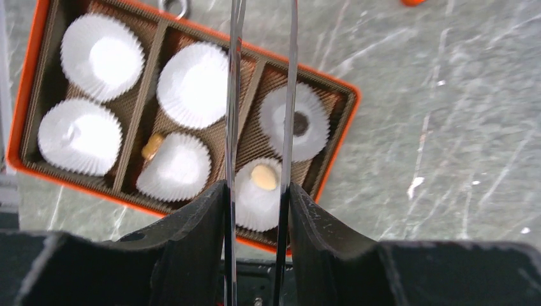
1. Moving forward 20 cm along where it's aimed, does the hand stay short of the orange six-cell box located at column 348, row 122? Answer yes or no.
no
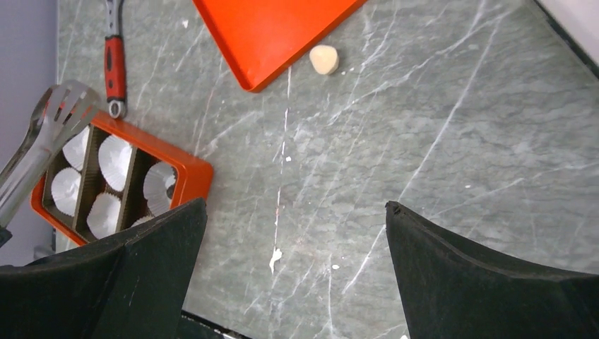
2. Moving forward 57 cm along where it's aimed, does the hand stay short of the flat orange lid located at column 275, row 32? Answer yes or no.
no
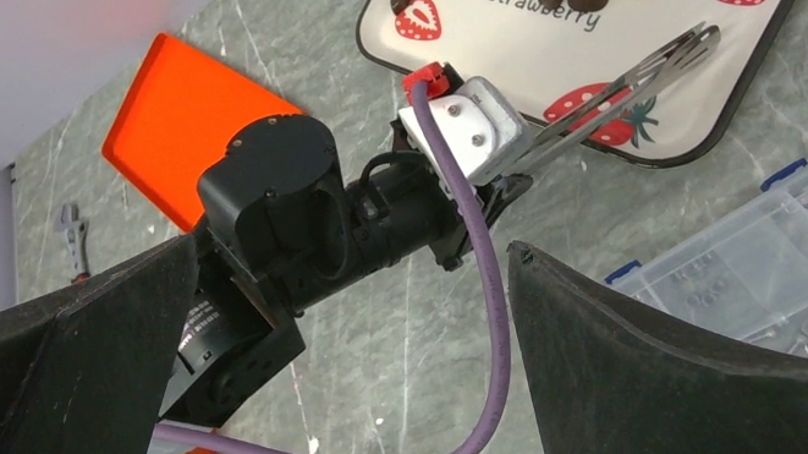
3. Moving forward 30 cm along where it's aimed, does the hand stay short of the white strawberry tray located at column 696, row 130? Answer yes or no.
no
